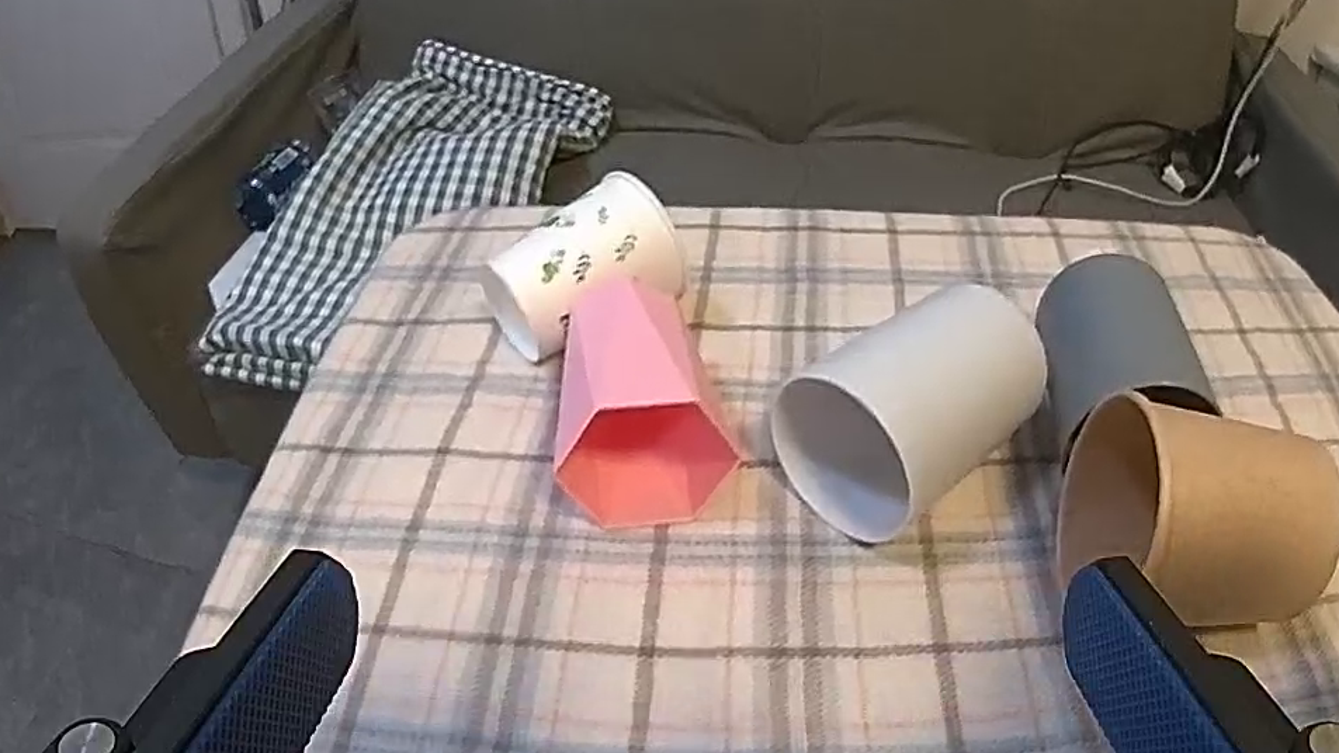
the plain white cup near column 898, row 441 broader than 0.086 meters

no

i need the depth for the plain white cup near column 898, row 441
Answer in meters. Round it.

0.29

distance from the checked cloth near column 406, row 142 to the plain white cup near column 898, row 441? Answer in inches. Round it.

31

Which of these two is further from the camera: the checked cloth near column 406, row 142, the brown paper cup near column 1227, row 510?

checked cloth

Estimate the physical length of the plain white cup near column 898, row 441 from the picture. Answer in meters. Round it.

0.12

